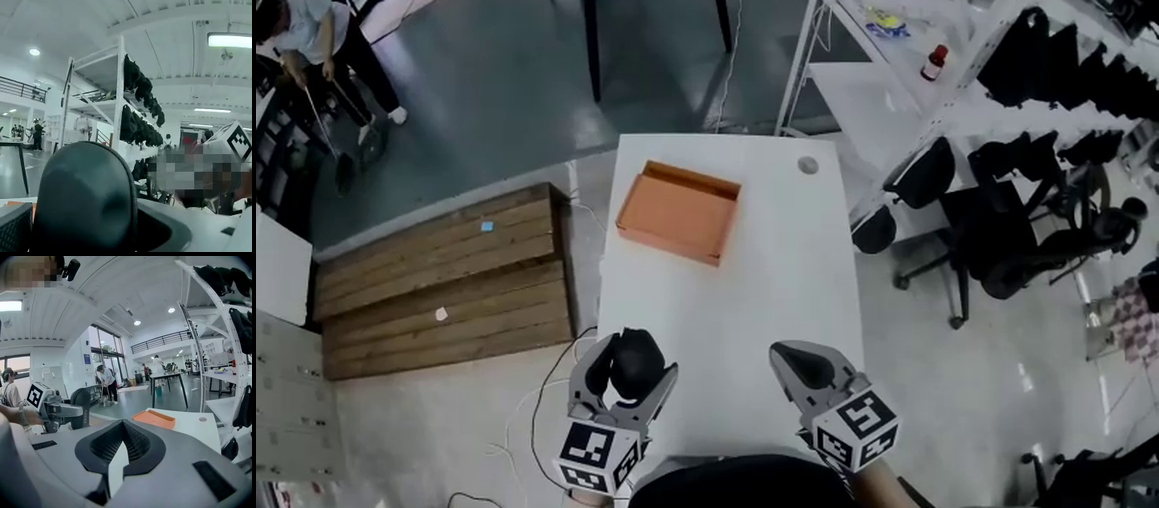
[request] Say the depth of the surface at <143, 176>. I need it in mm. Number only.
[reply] 1355
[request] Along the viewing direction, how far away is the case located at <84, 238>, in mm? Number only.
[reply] 65
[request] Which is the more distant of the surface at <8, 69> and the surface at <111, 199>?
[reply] surface at <8, 69>
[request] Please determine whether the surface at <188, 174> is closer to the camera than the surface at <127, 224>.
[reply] No
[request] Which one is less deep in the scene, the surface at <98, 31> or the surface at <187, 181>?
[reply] surface at <187, 181>
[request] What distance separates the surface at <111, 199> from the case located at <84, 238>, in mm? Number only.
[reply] 38
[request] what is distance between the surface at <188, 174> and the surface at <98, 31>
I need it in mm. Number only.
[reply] 2061
